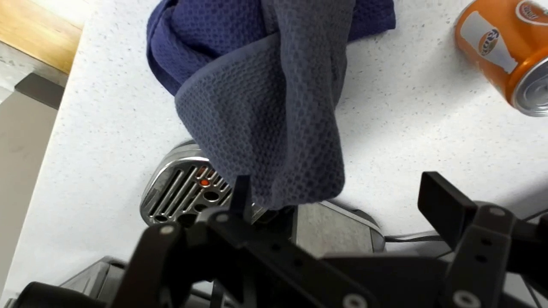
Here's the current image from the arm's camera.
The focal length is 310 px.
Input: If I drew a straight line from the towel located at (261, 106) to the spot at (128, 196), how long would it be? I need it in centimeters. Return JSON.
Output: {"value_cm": 32.8}
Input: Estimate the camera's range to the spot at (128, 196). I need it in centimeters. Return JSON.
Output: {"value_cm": 46.6}
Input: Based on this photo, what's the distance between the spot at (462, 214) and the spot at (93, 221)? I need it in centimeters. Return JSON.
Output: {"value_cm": 55.2}
